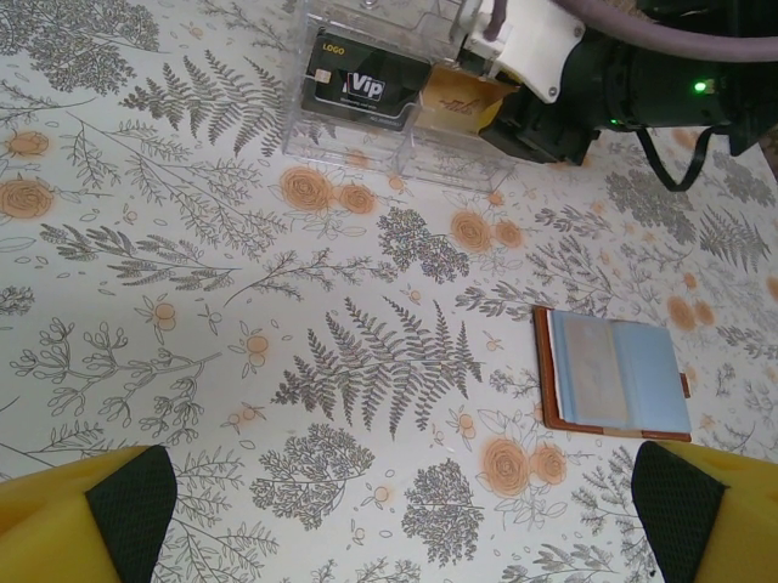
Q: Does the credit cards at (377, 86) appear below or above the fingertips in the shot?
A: above
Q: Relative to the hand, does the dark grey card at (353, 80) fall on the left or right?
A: left
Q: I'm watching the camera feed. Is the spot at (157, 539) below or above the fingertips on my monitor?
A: below
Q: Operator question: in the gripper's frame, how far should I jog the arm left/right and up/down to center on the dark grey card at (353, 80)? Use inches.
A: left by 1.3 inches; up by 2.4 inches
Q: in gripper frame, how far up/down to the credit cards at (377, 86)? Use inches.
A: up by 2.2 inches
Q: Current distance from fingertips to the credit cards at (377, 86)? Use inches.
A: 12.8 inches
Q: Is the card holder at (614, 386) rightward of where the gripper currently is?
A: yes
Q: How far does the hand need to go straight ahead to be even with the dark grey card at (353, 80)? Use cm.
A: 31.4 centimetres
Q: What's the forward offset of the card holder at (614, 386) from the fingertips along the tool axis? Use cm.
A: 25.3 centimetres
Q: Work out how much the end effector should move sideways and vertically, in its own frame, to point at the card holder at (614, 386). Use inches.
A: right by 7.2 inches; down by 6.8 inches
